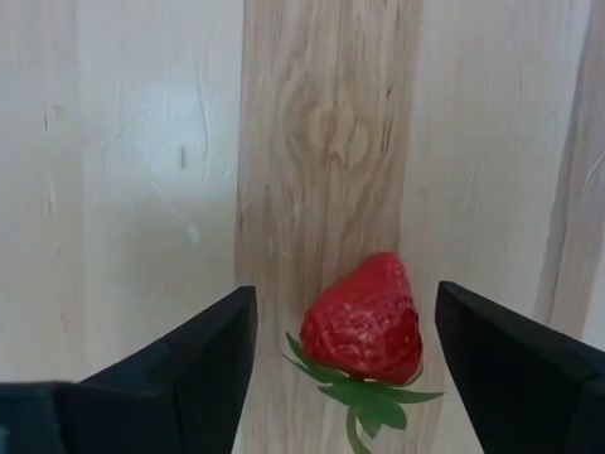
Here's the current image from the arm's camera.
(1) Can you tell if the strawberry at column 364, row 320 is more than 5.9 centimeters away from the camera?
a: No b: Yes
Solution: b
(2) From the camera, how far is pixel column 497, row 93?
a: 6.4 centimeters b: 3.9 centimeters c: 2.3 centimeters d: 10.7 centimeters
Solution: d
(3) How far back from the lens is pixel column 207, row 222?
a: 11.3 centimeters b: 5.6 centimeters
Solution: a
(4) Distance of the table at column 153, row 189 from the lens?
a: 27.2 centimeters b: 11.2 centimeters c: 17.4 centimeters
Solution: b
